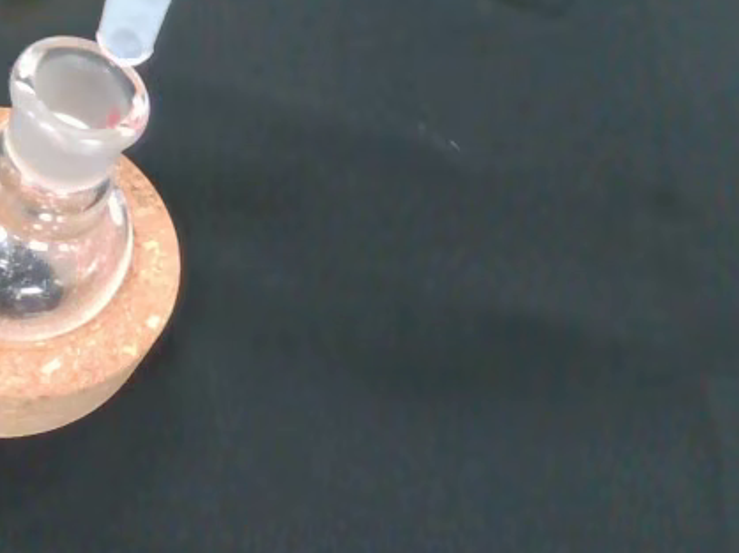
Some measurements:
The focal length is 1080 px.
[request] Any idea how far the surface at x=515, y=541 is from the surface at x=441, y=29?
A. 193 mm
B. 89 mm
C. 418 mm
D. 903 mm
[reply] A.
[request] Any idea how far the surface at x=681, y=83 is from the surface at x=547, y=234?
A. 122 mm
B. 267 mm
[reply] A.
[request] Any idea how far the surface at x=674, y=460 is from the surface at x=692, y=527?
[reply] 22 mm
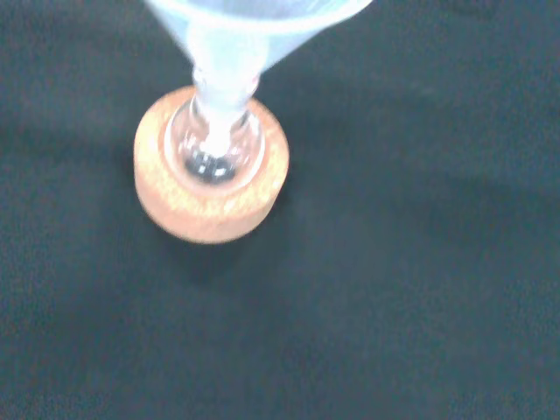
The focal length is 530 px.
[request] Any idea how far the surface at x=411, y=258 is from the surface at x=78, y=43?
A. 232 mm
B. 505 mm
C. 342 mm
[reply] A.
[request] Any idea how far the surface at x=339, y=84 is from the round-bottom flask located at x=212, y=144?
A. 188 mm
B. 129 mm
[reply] B.
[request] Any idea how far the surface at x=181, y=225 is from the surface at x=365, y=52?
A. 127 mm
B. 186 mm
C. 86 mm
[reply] B.
